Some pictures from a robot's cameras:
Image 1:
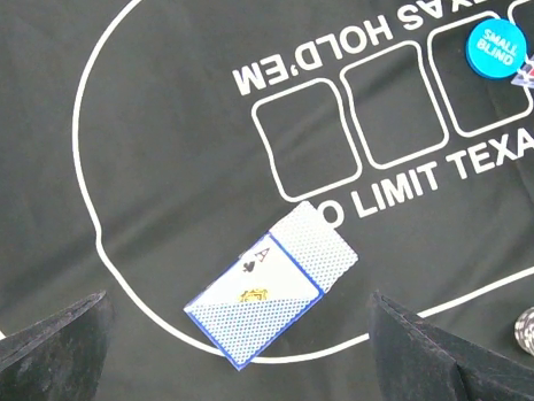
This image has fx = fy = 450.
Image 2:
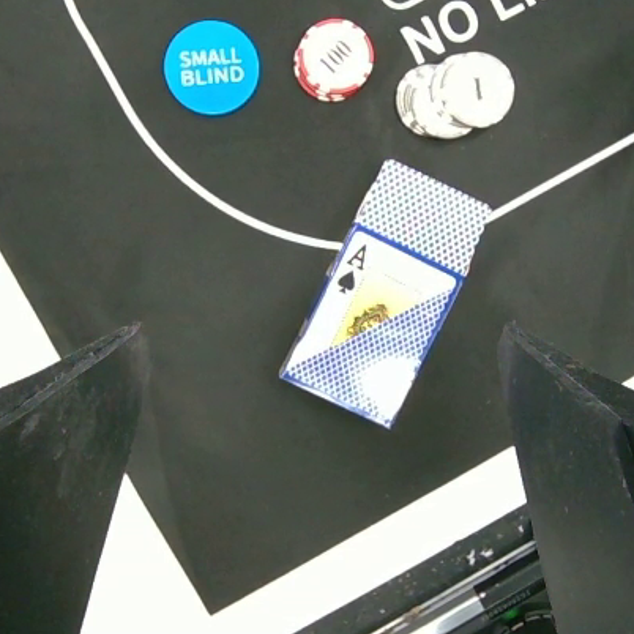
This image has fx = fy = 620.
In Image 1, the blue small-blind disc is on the right.
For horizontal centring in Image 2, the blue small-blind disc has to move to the right.
